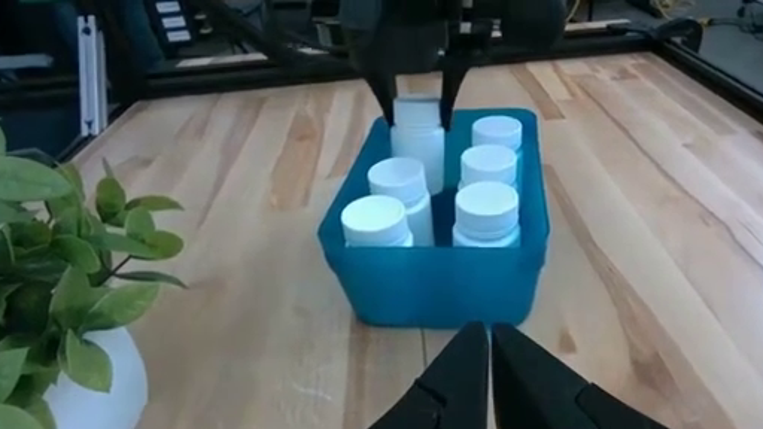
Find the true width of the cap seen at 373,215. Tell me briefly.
Just about 3.5 centimetres.
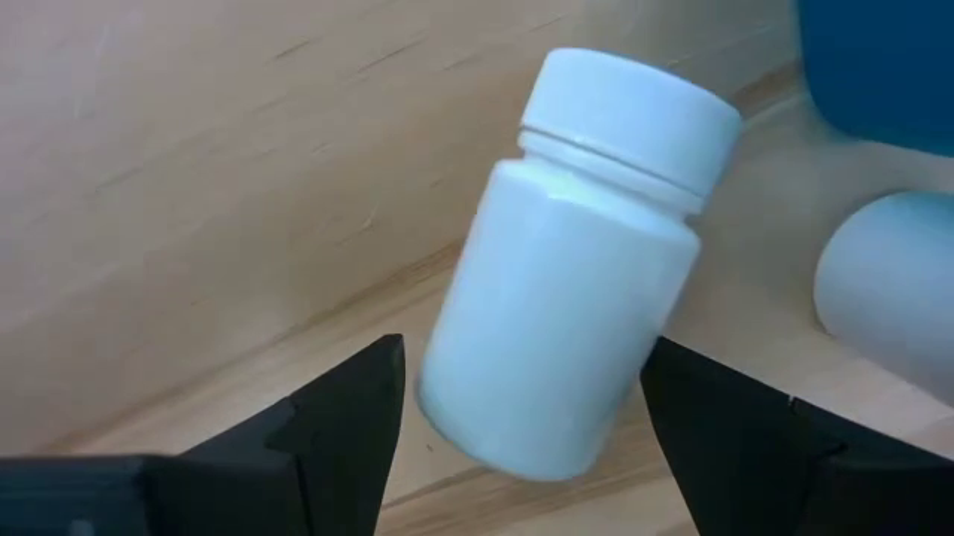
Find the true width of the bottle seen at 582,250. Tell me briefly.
Just about 3.6 centimetres.
